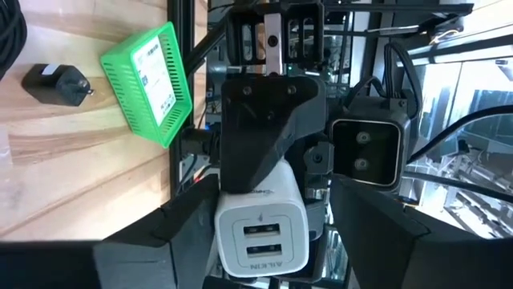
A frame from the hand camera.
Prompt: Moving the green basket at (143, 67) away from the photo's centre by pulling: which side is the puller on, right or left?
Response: Left.

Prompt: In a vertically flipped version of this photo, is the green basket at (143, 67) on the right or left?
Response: Left.

